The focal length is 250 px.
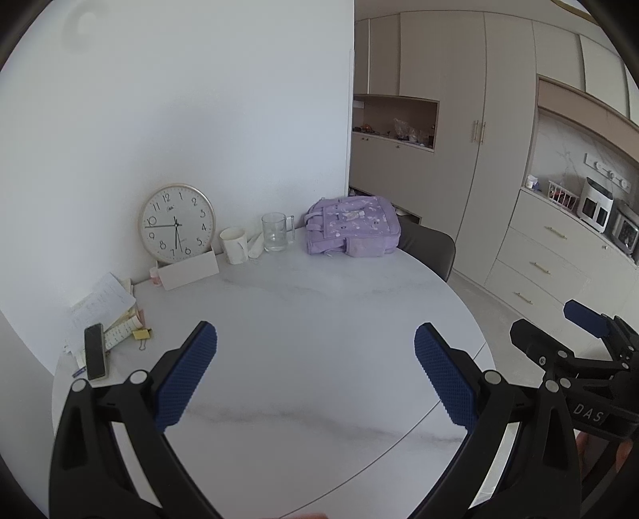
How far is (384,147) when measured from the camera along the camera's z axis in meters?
2.159

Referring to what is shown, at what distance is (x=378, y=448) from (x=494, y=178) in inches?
73.06

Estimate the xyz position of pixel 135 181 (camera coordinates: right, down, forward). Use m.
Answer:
(-0.519, -0.230, 0.549)

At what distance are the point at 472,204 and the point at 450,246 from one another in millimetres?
1226

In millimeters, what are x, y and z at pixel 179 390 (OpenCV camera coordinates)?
(-52, 50, 74)

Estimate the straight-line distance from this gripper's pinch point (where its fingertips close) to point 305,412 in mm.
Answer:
379

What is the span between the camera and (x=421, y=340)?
0.105 m

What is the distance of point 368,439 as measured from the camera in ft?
1.176

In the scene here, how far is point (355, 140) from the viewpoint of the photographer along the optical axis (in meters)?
2.431

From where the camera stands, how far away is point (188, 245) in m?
0.706

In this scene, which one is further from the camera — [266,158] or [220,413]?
[266,158]

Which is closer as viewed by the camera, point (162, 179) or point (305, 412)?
point (305, 412)

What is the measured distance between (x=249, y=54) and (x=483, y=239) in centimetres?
196.0

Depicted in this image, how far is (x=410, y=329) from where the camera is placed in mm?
578

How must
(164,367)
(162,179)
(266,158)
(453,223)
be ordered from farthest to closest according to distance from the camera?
(453,223) > (266,158) > (162,179) > (164,367)

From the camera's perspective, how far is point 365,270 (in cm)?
77.7

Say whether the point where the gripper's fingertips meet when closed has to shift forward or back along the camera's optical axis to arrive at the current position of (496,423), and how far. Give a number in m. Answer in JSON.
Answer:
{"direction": "back", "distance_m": 0.086}

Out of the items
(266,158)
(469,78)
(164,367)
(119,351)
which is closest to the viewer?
(164,367)

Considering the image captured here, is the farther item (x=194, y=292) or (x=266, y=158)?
(x=266, y=158)

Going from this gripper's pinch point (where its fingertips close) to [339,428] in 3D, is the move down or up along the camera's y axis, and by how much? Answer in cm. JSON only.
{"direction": "down", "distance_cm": 27.8}

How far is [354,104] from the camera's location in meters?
2.352

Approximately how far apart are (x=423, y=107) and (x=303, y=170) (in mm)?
1750

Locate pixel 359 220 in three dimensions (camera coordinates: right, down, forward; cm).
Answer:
(15.6, -13.9, 85.2)

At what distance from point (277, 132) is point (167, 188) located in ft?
1.329

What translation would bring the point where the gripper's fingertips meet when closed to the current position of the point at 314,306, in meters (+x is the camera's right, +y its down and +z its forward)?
(0.001, 0.087, 0.516)

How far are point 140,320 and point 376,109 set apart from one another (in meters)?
2.760

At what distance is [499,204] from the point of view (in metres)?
1.420
